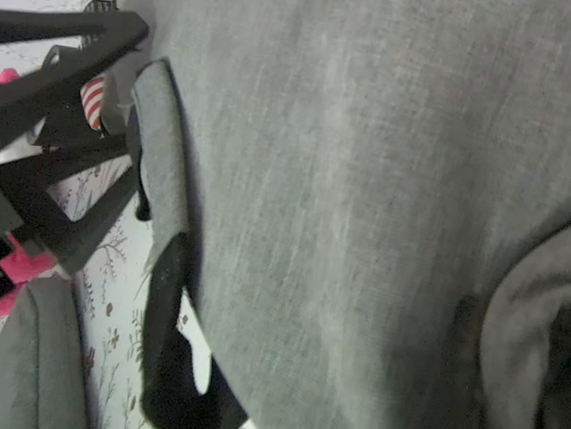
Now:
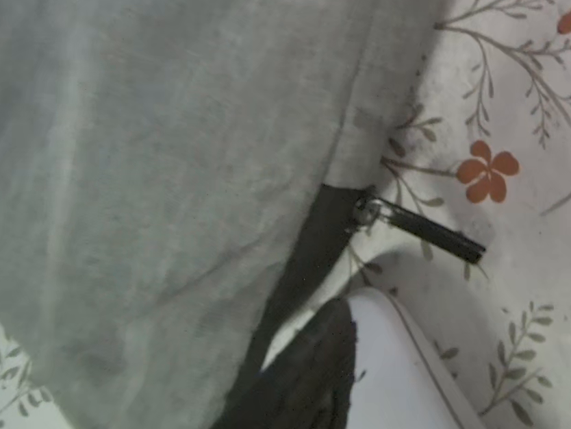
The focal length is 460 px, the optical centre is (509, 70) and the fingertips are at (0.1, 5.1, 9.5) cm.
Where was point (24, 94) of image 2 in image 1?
[279, 139]
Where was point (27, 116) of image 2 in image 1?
[284, 165]
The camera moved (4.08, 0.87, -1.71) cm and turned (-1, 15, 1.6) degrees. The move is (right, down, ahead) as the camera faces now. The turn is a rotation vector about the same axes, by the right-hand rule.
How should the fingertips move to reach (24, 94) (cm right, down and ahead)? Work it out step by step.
Same point in image 1: (279, 139)
Lens distortion: small
Corrected for the turn = (279, 139) rotated by (1, -15, -1.6) degrees = (105, 153)
Shift in x = 105 - 24 = 81 px
Pixels from centre = 105 - 509 = -404 px
Depth = (focal length * move right - pixels from centre * move ahead) / shift = (460 * 4.08 - (-404) * (-1.71)) / 81 = (1876.8 - 690.84) / 81 = 1185.96 / 81 = 14.6 cm
Right of the camera = (x - centre x) * depth / focal length = (24 - 509) * 14.6 / 460 = -15.4 cm
Down from the camera = (y - centre y) * depth / focal length = (94 - 70) * 14.6 / 460 = 0.8 cm
Offset = (right, down, depth) - fingertips = (-15.4, 0.8, 14.6) - (0.1, 5.1, 9.5) = (-15.5, -4.3, 5.1) cm
Between the fingers? no
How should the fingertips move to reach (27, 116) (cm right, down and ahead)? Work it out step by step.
Same point in image 1: (284, 165)
Lens distortion: small
Corrected for the turn = (284, 165) rotated by (1, -15, -1.6) degrees = (113, 183)
Shift in x = 113 - 27 = 86 px
Pixels from centre = 113 - 509 = -396 px
Depth = (focal length * move right - pixels from centre * move ahead) / shift = (460 * 4.08 - (-396) * (-1.71)) / 86 = (1876.8 - 677.16) / 86 = 1199.64 / 86 = 13.9 cm
Right of the camera = (x - centre x) * depth / focal length = (27 - 509) * 13.9 / 460 = -14.6 cm
Down from the camera = (y - centre y) * depth / focal length = (116 - 70) * 13.9 / 460 = 1.4 cm
Offset = (right, down, depth) - fingertips = (-14.6, 1.4, 13.9) - (0.1, 5.1, 9.5) = (-14.7, -3.7, 4.4) cm
Between the fingers? no
